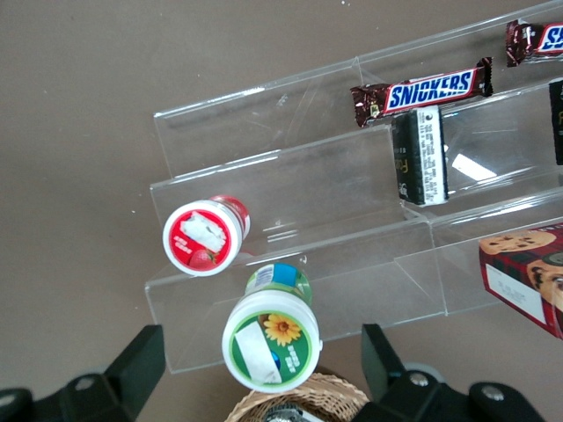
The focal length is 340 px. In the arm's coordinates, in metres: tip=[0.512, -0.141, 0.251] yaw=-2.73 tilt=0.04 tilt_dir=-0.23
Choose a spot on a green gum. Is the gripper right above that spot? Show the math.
Green gum: pixel (270, 338)
Spot straight below the gripper: (270, 300)
Error right in the image ≈ 0.001 m
Error up in the image ≈ -0.019 m
Image right, in the arm's axes = (cos(yaw), sin(yaw)) = (cos(-2.73), sin(-2.73)) = (-0.916, -0.400)
Image up, in the arm's axes = (-sin(yaw), cos(yaw)) = (0.400, -0.916)
Move = error right × image right + error up × image up = 0.001 × (-0.916, -0.400) + (-0.019) × (0.400, -0.916) = (-0.009, 0.017) m
Target = tip + move = (0.512, -0.141) + (-0.009, 0.017) = (0.503, -0.124) m
Distance to move = √((-0.009)² + 0.017²) = 0.019 m
Lined up (within 0.02 m)? 0.019 < 0.02, so yes
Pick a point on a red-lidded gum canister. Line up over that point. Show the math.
Red-lidded gum canister: pixel (201, 236)
Spot straight below the gripper: (270, 300)
Error right in the image ≈ -0.052 m
Error up in the image ≈ 0.027 m
Image right, in the arm's axes = (cos(yaw), sin(yaw)) = (cos(-2.73), sin(-2.73)) = (-0.916, -0.400)
Image up, in the arm's axes = (-sin(yaw), cos(yaw)) = (0.400, -0.916)
Move = error right × image right + error up × image up = -0.052 × (-0.916, -0.400) + 0.027 × (0.400, -0.916) = (0.058, -0.004) m
Target = tip + move = (0.512, -0.141) + (0.058, -0.004) = (0.570, -0.145) m
Distance to move = √(0.058² + (-0.004)²) = 0.058 m
Lined up to begin with (within 0.02 m)? 0.058 ≥ 0.02, so no
